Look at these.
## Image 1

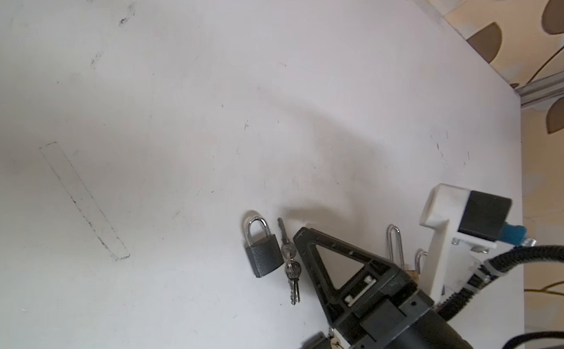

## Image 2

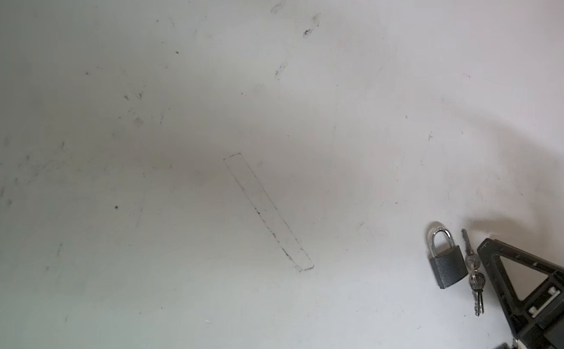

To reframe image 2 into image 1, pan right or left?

right

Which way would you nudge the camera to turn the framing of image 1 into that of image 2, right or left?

left

